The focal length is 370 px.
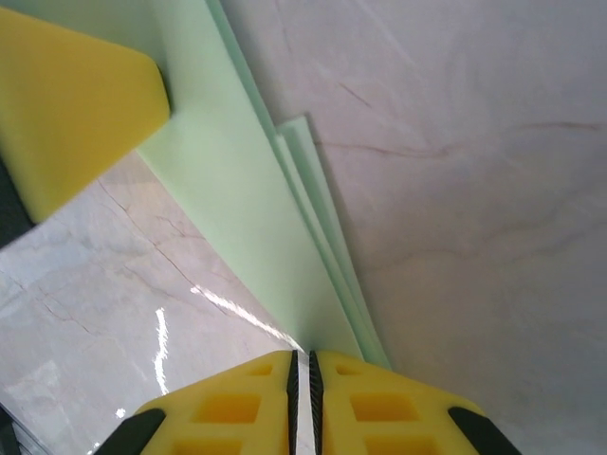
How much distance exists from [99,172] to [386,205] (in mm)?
56

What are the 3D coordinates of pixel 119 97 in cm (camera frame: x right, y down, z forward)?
(-3.6, -2.6, 7.4)

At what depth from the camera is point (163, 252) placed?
113mm

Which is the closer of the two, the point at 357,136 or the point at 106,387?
the point at 357,136

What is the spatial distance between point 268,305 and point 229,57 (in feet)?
0.195

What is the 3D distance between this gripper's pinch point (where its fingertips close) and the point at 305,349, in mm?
5

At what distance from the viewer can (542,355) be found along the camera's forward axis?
6.7cm

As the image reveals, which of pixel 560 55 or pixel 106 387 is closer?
pixel 560 55

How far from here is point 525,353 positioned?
6.8 cm

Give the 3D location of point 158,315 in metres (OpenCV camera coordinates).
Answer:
(-0.048, 0.029, 0.126)

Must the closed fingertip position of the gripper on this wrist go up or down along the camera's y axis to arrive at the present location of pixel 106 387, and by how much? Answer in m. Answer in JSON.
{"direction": "down", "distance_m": 0.038}

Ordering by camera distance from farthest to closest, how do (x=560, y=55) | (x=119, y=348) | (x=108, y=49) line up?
1. (x=119, y=348)
2. (x=108, y=49)
3. (x=560, y=55)

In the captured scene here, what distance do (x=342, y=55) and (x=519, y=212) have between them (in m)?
0.040

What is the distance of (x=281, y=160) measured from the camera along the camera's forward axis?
7.9 centimetres

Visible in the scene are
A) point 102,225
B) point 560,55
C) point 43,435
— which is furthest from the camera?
point 43,435

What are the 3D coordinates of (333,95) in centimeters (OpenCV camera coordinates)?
(0.6, -2.5, 7.0)

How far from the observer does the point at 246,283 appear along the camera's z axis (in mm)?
99

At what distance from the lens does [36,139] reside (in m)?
0.061

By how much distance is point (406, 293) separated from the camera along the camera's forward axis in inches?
3.00

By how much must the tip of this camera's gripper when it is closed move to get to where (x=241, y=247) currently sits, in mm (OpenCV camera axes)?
(-16, -30, 1)

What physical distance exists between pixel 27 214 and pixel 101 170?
0.015 m

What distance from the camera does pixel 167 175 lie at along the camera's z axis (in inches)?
3.93

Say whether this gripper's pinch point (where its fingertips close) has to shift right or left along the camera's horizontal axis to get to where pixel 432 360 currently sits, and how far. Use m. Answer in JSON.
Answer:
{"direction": "right", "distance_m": 0.027}

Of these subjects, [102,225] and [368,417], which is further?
[102,225]

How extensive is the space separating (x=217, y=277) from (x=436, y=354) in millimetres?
59

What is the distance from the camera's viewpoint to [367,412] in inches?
2.75
